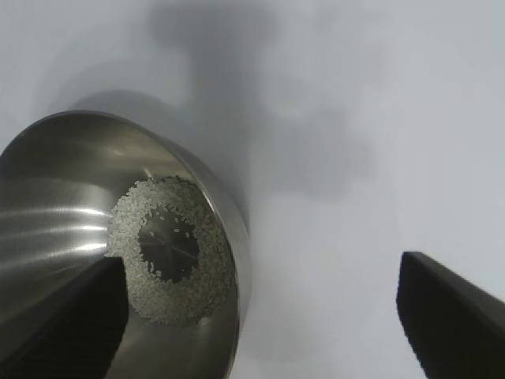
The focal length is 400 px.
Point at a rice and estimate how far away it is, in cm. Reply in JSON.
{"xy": [166, 302], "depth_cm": 33.5}
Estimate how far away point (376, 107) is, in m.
0.288
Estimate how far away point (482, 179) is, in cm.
26.8
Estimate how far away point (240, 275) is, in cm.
22.3
